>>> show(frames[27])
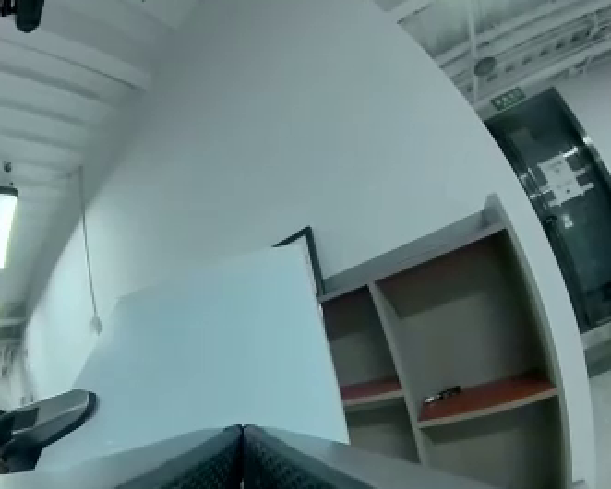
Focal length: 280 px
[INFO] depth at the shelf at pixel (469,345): 53 centimeters
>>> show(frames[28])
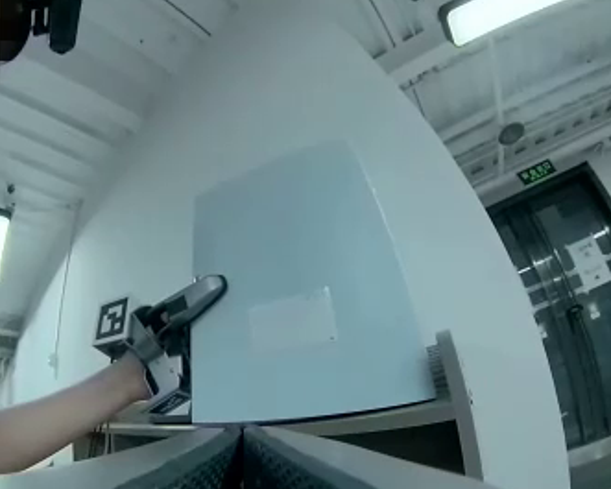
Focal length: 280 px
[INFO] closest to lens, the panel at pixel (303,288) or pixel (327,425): pixel (327,425)
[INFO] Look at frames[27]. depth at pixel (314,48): 82 centimeters
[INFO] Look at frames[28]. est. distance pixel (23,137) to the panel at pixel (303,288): 212 centimeters
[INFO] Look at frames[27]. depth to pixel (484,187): 57 centimeters
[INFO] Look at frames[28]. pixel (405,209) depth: 40 centimeters
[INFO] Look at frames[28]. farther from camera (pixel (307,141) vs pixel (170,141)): pixel (170,141)
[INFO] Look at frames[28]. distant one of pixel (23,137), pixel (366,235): pixel (23,137)
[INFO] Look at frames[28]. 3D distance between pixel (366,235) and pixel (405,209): 12 centimeters
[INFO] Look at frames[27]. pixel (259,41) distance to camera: 94 centimeters
